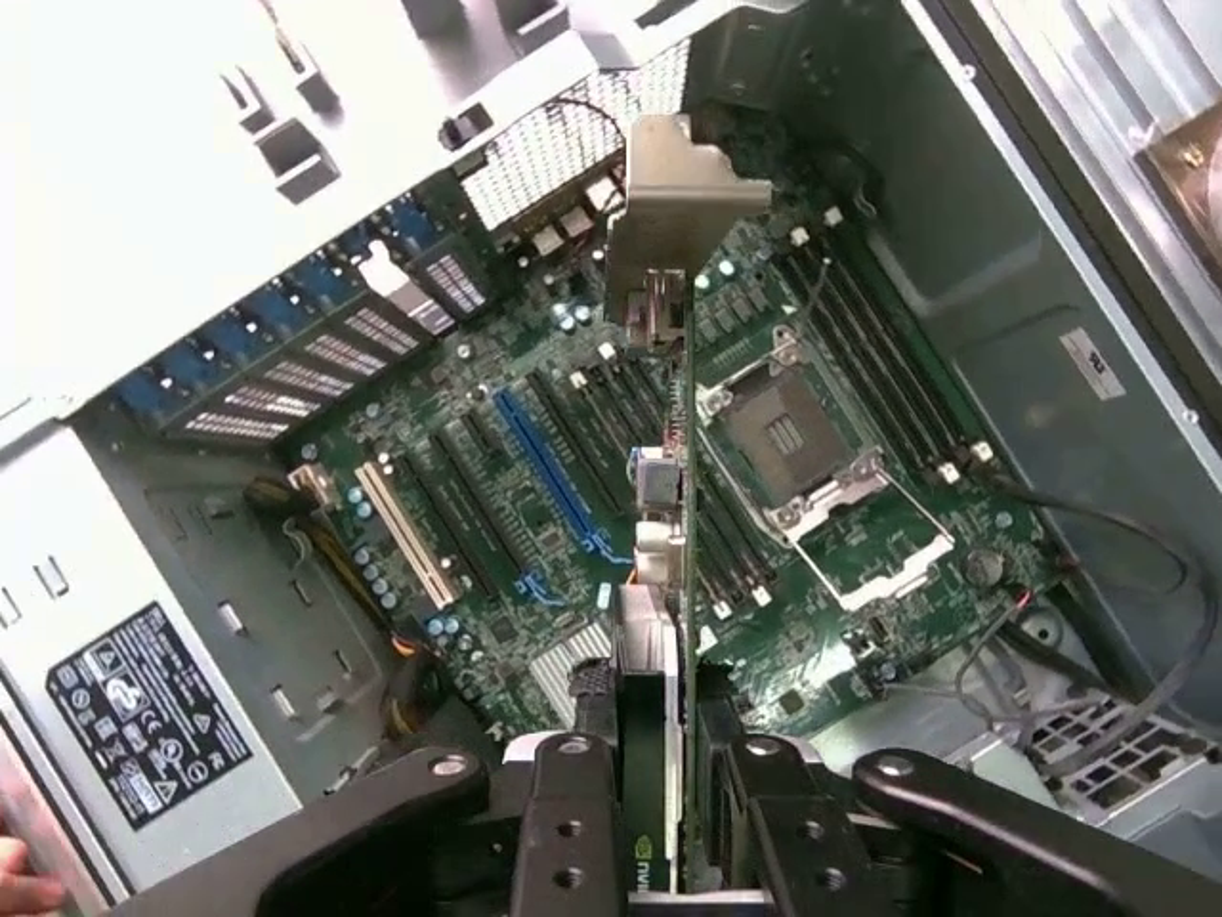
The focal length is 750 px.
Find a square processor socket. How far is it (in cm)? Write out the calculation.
Location: (778, 425)
Edge pixels: (746, 375), (817, 486)
Apparent size = √((817 − 746)² + (486 − 375)²) = 132 px
True size ≈ 6.9 cm
Distance = focal length × true size / apparent size = 750 × 6.9 / 132 = 39.2 cm
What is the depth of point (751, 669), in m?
0.397
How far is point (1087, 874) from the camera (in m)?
0.077
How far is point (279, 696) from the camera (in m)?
0.284
